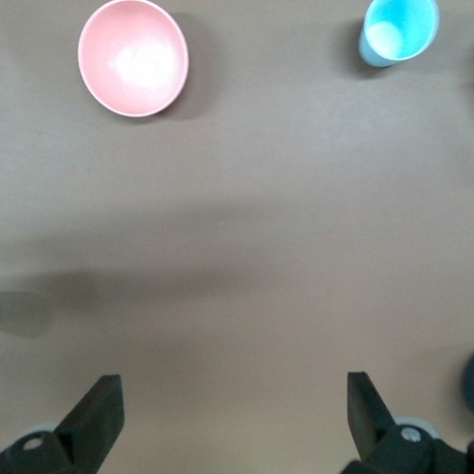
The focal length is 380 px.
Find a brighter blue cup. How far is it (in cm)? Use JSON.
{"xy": [399, 27], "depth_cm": 47.3}
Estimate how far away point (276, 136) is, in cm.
51.6
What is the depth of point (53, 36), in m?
0.50
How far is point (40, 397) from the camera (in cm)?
62.6
